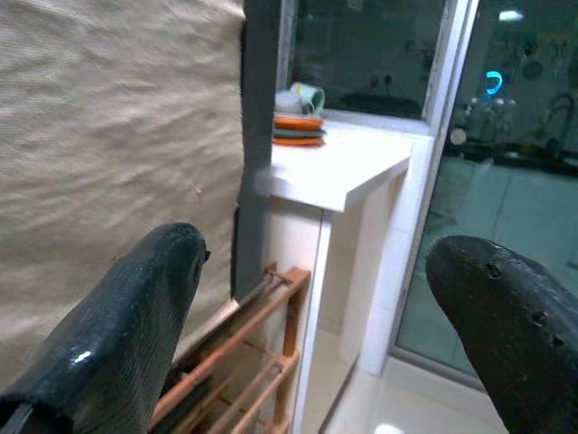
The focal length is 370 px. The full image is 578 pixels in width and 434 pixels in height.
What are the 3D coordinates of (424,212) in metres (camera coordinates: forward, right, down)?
(0.986, 0.373, 0.014)

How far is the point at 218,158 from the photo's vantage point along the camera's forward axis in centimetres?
36.6

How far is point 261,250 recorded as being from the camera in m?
0.518

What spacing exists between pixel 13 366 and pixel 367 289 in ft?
2.692

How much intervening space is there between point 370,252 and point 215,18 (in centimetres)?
69.4

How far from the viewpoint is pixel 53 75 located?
0.221 metres

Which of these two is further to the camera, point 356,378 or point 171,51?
point 356,378

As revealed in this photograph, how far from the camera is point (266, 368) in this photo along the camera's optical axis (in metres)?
0.637

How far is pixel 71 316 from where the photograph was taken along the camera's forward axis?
0.198ft

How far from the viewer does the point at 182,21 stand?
29.4cm

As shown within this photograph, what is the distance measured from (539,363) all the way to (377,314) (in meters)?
1.068

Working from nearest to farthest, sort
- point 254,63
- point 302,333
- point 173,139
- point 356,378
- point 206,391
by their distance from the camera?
1. point 173,139
2. point 254,63
3. point 206,391
4. point 302,333
5. point 356,378

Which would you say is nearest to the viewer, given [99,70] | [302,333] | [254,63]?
[99,70]

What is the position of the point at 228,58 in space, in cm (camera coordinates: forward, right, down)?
(35.1, -5.8, -14.5)

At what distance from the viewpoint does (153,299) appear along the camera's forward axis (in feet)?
0.224

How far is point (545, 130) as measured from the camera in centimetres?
99.8

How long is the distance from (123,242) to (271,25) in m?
0.279

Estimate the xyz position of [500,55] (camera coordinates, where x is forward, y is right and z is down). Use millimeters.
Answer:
(1011, 599, -426)

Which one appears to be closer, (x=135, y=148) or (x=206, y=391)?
(x=135, y=148)

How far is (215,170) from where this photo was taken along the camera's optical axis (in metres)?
0.366

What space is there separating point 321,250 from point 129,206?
39.9cm

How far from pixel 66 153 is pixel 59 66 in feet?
0.175

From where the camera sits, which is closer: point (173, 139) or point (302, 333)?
point (173, 139)
